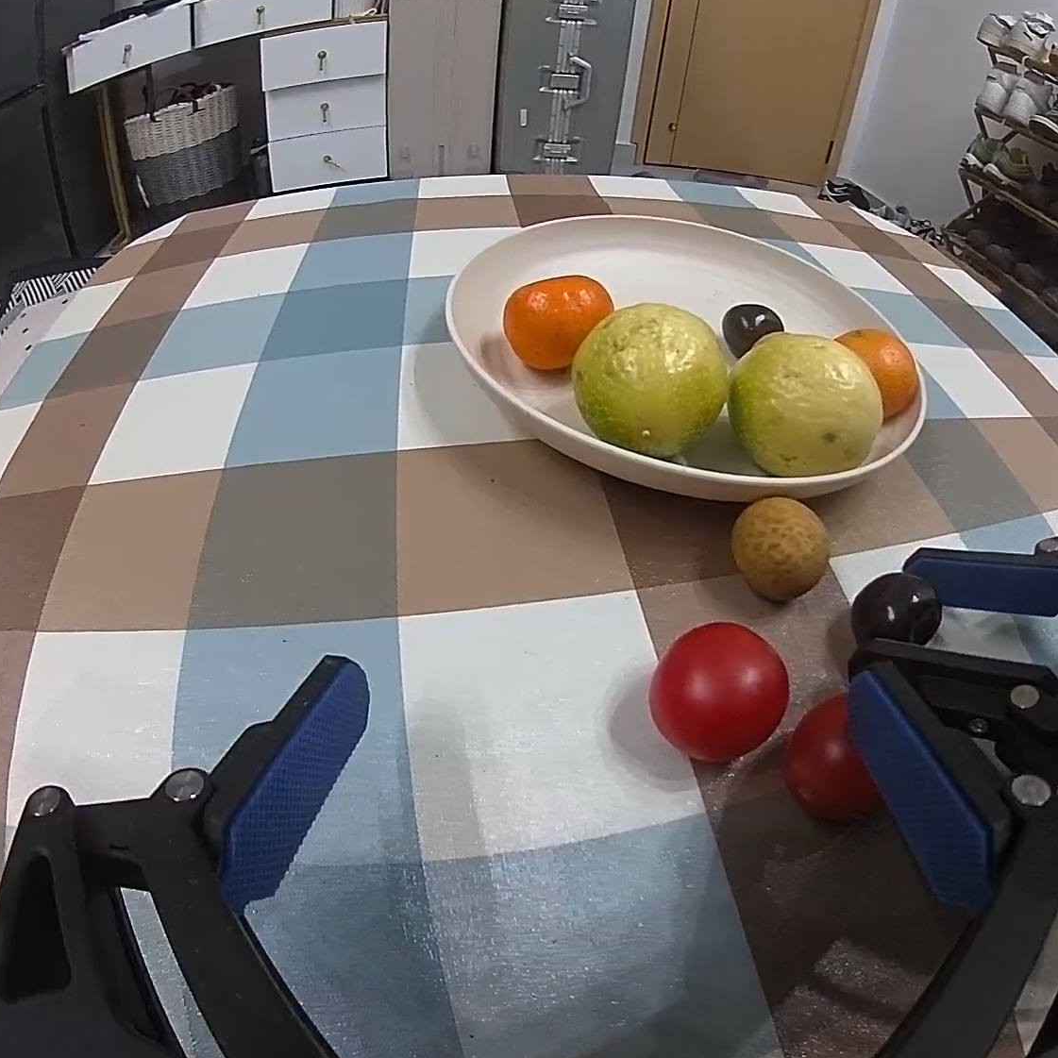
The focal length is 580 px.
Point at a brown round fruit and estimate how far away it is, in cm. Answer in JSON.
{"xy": [780, 545], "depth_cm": 14.9}
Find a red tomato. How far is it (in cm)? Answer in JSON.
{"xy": [717, 697], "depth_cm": 11.5}
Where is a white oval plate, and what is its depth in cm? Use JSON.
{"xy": [696, 267], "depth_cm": 29.2}
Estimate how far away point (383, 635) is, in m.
0.142
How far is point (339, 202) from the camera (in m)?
0.341
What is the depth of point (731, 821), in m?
0.120
